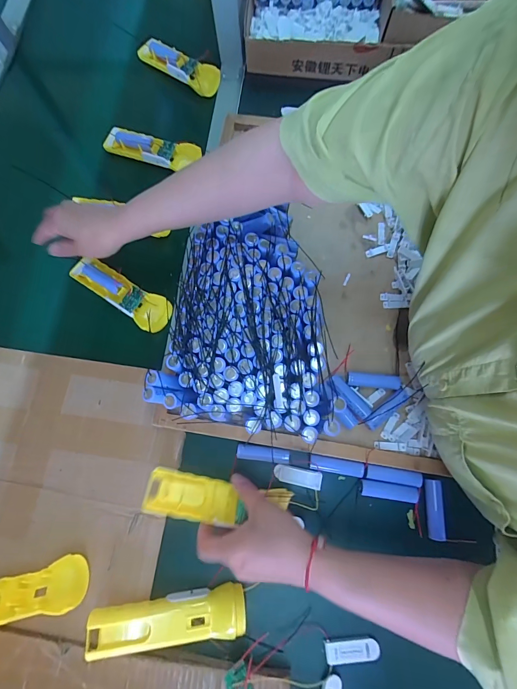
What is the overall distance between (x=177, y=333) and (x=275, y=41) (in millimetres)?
465

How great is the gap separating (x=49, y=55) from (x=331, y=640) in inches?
41.28

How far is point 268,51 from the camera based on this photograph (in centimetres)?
49.9

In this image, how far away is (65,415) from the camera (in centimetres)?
42.1

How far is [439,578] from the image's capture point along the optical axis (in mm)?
281

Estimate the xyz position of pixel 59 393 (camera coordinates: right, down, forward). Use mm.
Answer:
(-264, 66, 431)

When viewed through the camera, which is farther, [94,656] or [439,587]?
[94,656]

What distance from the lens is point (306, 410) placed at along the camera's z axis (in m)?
0.36

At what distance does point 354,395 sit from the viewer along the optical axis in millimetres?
416

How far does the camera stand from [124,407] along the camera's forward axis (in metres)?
0.42

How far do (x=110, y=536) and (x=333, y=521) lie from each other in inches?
10.52

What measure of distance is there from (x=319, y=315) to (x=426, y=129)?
20.7 cm

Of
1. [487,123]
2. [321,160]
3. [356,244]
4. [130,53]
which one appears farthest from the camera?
[130,53]

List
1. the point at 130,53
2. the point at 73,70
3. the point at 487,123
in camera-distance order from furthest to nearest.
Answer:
the point at 73,70, the point at 130,53, the point at 487,123

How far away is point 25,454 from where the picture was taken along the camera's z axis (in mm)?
412

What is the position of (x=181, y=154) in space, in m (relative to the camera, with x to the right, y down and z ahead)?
(-0.121, -0.301, 0.513)

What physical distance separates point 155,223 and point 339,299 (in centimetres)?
26.4

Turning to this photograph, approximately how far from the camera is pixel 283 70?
0.54 metres

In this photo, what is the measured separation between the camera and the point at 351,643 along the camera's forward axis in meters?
0.36

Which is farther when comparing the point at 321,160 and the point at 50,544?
the point at 50,544

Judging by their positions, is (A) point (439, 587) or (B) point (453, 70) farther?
(A) point (439, 587)

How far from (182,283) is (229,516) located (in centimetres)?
27.2

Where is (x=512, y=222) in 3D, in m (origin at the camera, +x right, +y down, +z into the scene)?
(0.170, -0.082, 0.216)
